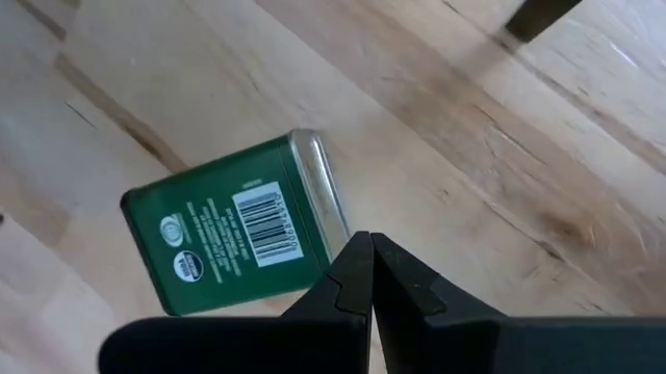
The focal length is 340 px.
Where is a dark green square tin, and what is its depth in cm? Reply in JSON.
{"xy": [236, 222], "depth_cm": 12.5}
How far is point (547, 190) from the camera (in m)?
0.131
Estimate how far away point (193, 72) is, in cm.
15.2
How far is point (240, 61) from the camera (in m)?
0.146
